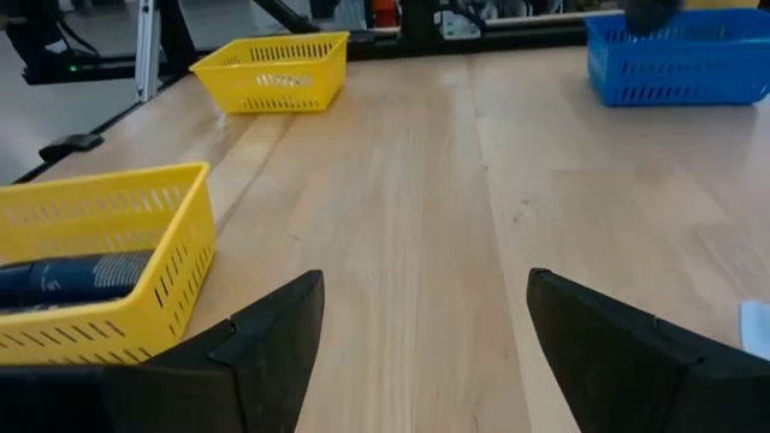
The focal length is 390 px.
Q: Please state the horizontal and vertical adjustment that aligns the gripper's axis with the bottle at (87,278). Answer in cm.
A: Left 17.5 cm / down 4.8 cm.
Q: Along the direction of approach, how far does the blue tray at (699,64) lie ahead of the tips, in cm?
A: 25.0 cm.
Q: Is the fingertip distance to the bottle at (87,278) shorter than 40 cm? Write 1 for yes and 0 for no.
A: 1
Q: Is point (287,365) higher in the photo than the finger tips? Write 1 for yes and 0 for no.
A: 0.
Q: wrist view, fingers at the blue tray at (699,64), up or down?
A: Up.
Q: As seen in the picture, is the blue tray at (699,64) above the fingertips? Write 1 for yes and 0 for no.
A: 1.
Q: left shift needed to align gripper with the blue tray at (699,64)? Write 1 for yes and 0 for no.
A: 0
